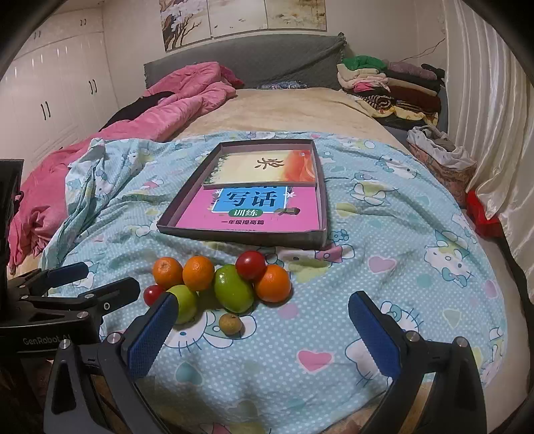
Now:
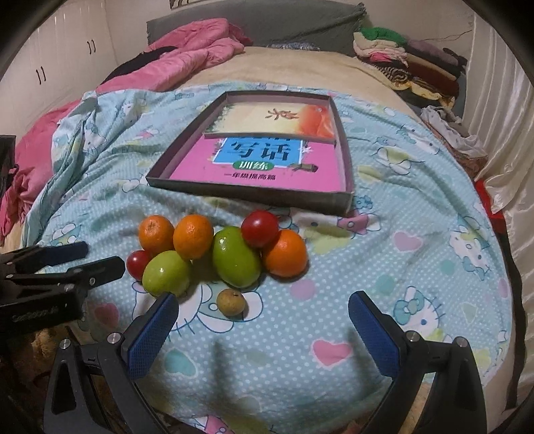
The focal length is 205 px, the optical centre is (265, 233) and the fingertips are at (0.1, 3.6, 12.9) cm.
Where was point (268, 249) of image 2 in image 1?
[257, 280]
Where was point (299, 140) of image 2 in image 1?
[284, 186]
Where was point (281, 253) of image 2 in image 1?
[267, 283]
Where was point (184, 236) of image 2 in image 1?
[191, 273]
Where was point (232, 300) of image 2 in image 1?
[231, 321]
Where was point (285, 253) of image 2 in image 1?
[271, 283]
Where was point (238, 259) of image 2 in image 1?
[234, 289]
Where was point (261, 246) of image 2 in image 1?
[252, 278]
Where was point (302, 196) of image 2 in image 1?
[285, 236]
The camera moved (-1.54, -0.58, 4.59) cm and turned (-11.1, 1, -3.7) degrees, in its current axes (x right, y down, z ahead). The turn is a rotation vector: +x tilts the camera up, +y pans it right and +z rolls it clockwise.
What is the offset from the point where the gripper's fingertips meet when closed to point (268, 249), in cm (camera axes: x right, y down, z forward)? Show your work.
Same point in image 1: (257, 280)
Lens distortion: small
With the camera's turn undone = (257, 280) rotated by (11.1, -1, 3.7) degrees = (252, 239)
Shift in x = 252 - 268 = -16 px
Pixels from centre = 252 - 265 = -13 px
Depth = (focal length * move right - pixels from centre * move ahead) / shift = (205 * (-1.54) - (-13) * 4.59) / (-16) = (-315.7 - (-59.67)) / (-16) = -256.03 / (-16) = 16.0 cm
Right of the camera = (x - centre x) * depth / focal length = (268 - 265) * 16.0 / 205 = 0.2 cm
Down from the camera = (y - centre y) * depth / focal length = (249 - 233) * 16.0 / 205 = 1.2 cm
From the fingertips = (right, down, depth) - fingertips = (0.2, 1.2, 16.0) - (0.1, 3.6, 12.9) = (0.1, -2.4, 3.1) cm
Would the fingertips close on that exact spot? no
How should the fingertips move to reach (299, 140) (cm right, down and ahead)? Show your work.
Same point in image 1: (284, 186)
Lens distortion: too large to triangulate
Depth by eye: about 27.9 cm
Right of the camera: about 5.1 cm
Down from the camera: about -13.9 cm
From the fingertips = (right, down, depth) - fingertips = (5.1, -13.9, 27.9) - (0.1, 3.6, 12.9) = (5.0, -17.5, 15.0) cm
Would the fingertips close on that exact spot? no
